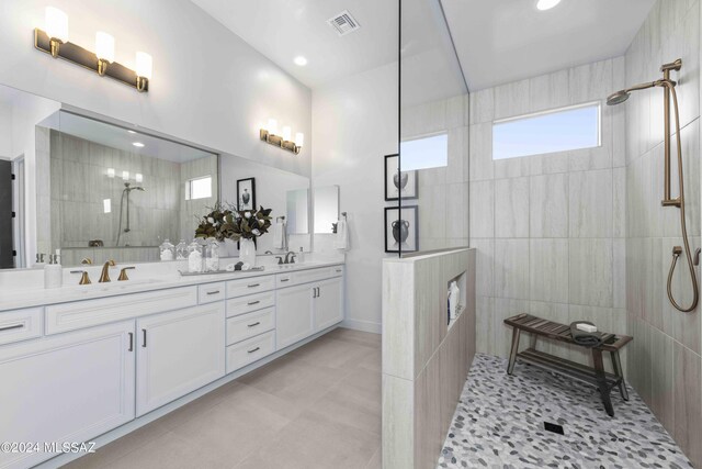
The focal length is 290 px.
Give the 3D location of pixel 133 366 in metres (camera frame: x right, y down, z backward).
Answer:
(-1.26, 0.76, -1.65)

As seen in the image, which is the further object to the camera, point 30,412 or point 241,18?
point 241,18

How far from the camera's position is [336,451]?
1568 millimetres

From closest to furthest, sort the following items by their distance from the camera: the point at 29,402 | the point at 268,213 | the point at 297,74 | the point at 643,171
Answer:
the point at 29,402 < the point at 643,171 < the point at 268,213 < the point at 297,74

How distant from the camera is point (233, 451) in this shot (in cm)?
156

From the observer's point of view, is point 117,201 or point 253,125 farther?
point 253,125

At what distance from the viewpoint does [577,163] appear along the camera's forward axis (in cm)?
244

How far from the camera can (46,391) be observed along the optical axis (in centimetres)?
135

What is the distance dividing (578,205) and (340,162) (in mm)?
2557

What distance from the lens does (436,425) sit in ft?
4.91

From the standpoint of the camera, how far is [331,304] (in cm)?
345

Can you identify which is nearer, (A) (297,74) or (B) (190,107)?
(B) (190,107)

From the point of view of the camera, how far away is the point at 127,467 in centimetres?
145

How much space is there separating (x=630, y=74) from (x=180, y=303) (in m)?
3.70

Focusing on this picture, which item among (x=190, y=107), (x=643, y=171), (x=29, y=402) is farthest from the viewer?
(x=190, y=107)

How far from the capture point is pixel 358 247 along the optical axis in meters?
3.62

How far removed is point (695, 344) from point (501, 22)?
2200mm

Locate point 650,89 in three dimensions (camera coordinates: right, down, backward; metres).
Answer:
(1.92, -0.93, -1.83)

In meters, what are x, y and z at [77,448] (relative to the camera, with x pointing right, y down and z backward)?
(-1.40, 1.09, -1.46)

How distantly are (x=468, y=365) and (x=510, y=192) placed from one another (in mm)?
1623

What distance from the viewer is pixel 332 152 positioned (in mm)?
3801

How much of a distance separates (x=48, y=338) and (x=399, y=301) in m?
1.67

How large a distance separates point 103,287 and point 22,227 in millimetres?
539
